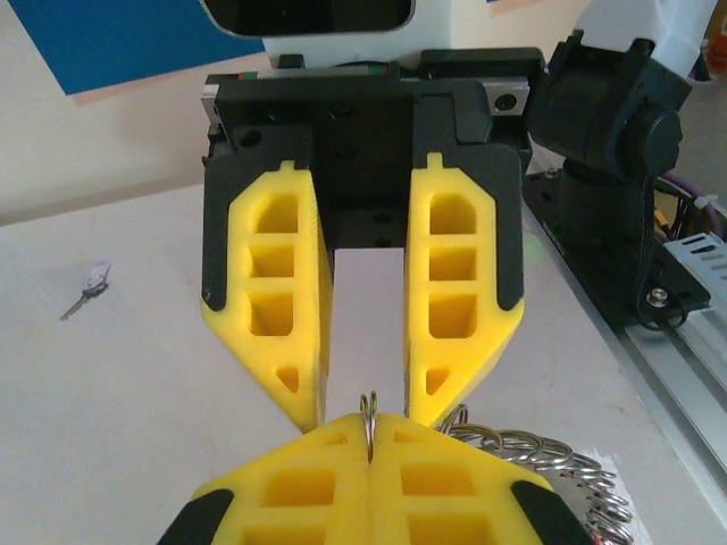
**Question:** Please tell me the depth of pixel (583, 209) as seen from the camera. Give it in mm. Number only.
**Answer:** 342

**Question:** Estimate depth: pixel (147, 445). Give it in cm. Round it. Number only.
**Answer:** 30

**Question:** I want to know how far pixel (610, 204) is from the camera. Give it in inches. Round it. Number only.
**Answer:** 13

